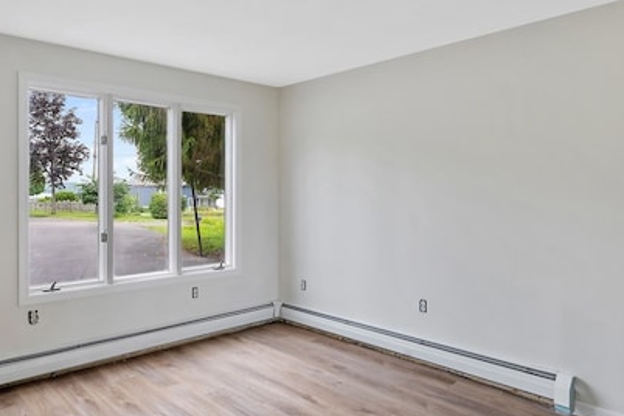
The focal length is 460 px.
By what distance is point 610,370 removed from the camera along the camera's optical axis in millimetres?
3156

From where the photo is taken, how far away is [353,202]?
457cm

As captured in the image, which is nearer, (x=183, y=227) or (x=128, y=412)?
(x=128, y=412)

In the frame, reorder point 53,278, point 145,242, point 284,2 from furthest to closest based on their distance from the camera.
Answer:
point 145,242
point 53,278
point 284,2

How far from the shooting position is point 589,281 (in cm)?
325

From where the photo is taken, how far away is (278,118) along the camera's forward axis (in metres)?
5.25

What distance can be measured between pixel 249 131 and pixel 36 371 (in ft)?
9.75

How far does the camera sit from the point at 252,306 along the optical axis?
4.99 m

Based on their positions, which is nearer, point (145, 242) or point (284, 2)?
point (284, 2)

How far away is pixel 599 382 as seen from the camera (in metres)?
3.19

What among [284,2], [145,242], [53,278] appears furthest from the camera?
[145,242]

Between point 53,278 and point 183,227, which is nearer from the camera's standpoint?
point 53,278

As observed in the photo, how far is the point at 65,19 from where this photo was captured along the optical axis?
290cm

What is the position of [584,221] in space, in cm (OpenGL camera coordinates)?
(175, -8, -326)

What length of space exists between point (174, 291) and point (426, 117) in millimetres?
2762

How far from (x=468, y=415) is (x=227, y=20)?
3041 millimetres

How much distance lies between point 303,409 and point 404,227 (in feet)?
5.91

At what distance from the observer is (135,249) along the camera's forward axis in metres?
4.09

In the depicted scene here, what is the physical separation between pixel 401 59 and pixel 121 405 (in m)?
3.54

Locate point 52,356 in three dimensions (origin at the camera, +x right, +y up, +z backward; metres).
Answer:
(-2.02, -1.15, -3.39)

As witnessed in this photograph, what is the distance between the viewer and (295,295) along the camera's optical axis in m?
5.12

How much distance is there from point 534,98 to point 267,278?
311cm

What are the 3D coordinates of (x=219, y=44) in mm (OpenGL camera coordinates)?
(-743, 1301, -3564)
